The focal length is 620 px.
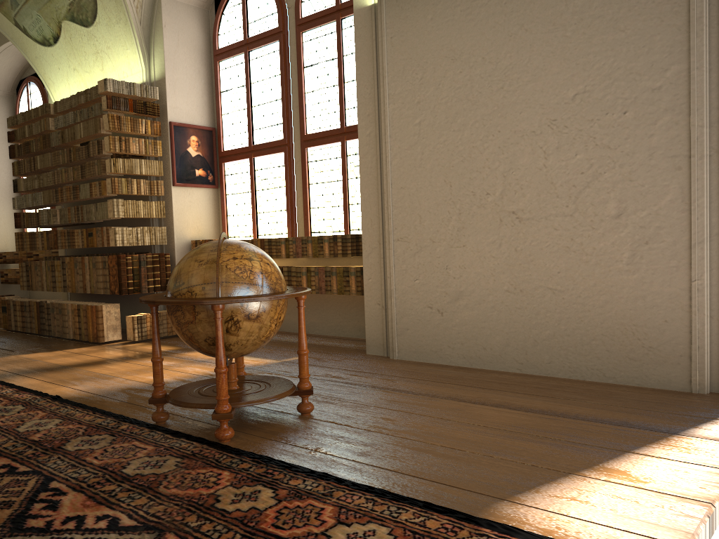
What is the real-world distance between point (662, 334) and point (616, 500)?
254 cm

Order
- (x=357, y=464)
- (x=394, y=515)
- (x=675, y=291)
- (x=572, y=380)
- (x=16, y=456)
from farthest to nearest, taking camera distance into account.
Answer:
(x=572, y=380)
(x=675, y=291)
(x=16, y=456)
(x=357, y=464)
(x=394, y=515)

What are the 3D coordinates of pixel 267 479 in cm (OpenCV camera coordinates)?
(-51, 110, 346)

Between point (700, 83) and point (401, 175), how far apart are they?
2.95 m

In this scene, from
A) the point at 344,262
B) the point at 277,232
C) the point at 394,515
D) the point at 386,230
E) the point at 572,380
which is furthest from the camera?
the point at 277,232

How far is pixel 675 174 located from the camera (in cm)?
505

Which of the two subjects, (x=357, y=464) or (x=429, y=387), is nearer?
(x=357, y=464)

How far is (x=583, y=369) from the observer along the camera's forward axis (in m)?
5.64

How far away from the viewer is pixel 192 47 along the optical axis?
394 inches

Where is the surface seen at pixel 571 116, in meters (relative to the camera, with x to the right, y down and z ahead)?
(1.89, -1.48, 5.55)

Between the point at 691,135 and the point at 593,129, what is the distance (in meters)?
0.79

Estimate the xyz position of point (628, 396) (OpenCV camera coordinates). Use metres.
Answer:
(2.17, 0.93, 5.02)

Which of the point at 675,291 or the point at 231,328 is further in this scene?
the point at 675,291

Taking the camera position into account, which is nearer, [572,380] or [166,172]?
[572,380]

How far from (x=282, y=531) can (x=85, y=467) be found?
161cm

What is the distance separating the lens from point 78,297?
11793mm

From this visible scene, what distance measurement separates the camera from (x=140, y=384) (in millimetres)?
6200

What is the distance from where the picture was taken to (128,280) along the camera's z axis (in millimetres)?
9139

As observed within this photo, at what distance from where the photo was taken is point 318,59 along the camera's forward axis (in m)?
8.77

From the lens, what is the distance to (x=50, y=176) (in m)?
10.3

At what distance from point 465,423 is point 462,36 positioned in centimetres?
387

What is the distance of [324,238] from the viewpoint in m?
8.08

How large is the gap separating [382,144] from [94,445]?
4.40 m
